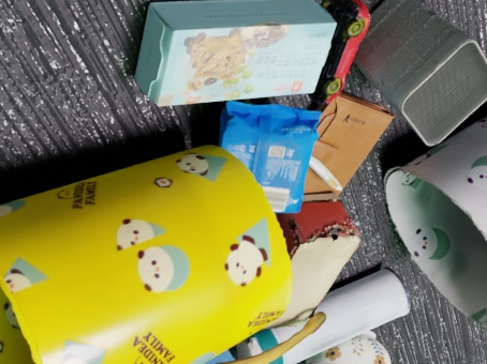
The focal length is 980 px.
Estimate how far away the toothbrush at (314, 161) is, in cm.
98.0
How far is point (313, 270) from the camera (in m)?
1.05
